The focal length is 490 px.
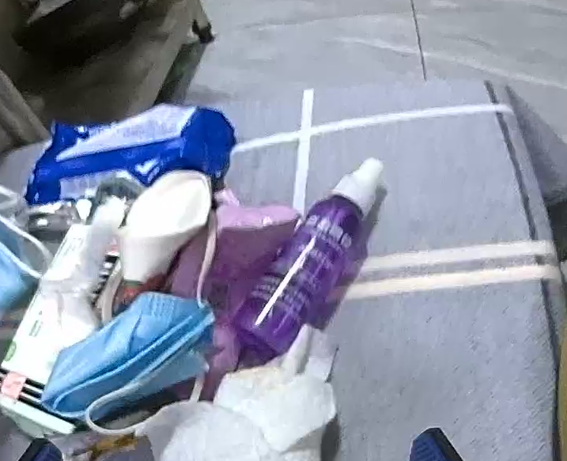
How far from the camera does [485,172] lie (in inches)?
10.73

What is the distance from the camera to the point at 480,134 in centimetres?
29.3

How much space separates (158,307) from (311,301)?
7.1 cm

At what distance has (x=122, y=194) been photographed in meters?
0.303

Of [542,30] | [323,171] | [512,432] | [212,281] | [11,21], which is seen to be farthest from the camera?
[11,21]

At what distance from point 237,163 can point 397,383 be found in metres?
0.187

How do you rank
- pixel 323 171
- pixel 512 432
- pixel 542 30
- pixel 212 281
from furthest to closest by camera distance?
pixel 542 30, pixel 323 171, pixel 212 281, pixel 512 432

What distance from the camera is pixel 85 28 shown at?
75.5cm

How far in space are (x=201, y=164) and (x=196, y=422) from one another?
17.6cm

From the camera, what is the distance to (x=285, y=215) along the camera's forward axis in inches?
9.15

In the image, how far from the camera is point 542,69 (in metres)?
0.677

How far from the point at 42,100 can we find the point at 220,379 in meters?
0.739

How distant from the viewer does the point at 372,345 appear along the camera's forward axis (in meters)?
0.225

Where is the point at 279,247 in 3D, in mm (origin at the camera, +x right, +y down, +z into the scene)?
(-2, 8, 236)

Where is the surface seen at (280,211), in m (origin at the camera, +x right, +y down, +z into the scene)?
(-0.001, -0.009, 0.236)

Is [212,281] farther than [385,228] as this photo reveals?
No

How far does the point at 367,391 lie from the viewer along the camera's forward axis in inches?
8.31

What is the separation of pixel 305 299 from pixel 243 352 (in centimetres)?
4.3

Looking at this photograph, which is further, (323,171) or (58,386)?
(323,171)

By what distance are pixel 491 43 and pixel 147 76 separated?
0.570 meters

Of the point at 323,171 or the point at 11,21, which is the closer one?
the point at 323,171

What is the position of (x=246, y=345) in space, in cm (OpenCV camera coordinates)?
(-1.8, 5.6, 23.2)

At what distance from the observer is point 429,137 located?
30.2 centimetres
